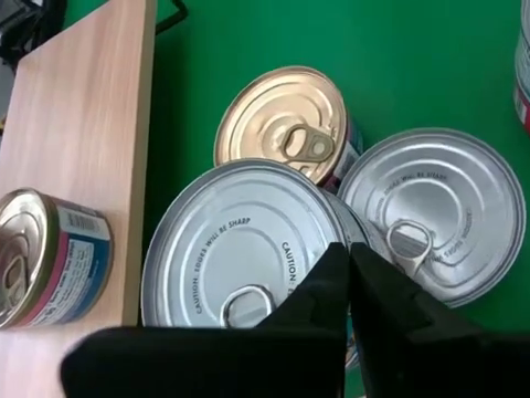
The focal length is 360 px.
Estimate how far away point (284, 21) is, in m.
0.29
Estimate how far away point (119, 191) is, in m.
0.25
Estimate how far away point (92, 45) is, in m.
0.32
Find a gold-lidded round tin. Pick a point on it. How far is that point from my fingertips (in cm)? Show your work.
Where the fingertips would meet: pixel (344, 265), depth ≈ 11.0 cm
Gold-lidded round tin: pixel (39, 255), depth ≈ 19.4 cm
Ahead = object depth - fingertip depth = 19.4 - 11.0 = 8.4 cm
Right of the fingertips ≈ -15.9 cm
Down from the fingertips ≈ 1.0 cm
Distance = √(ahead² + right² + down²) = √(8.4² + (-15.9)² + 1.0²) = 18.0 cm
